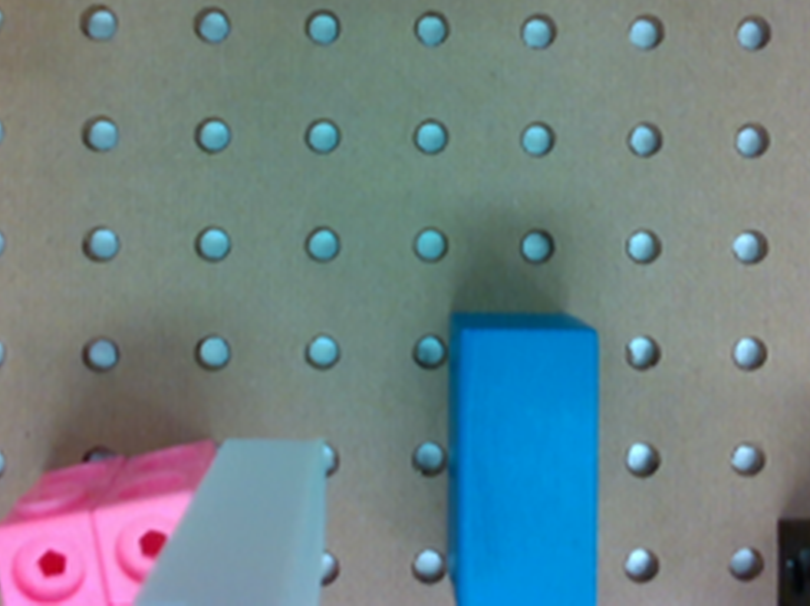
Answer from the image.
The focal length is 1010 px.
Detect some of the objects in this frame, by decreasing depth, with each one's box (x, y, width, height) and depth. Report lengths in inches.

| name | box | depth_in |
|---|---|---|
| blue rectangular block | [448, 313, 151, 293] | 8.0 |
| pink cube block | [95, 441, 122, 165] | 7.5 |

